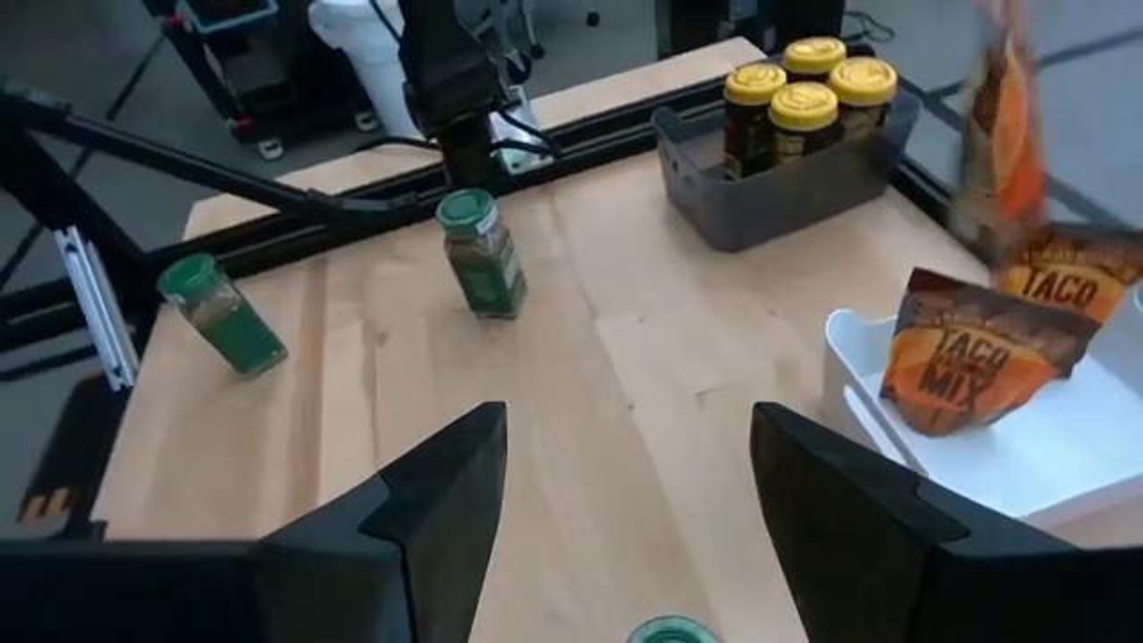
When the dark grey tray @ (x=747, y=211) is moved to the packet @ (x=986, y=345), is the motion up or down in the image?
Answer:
down
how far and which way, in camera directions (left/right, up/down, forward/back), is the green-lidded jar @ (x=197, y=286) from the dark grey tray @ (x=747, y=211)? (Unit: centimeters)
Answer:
left 42.7 centimetres, then down 6.2 centimetres, then back 2.9 centimetres
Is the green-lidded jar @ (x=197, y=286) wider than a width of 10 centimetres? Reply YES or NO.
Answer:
NO
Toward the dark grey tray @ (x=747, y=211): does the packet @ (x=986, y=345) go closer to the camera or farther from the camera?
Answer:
farther
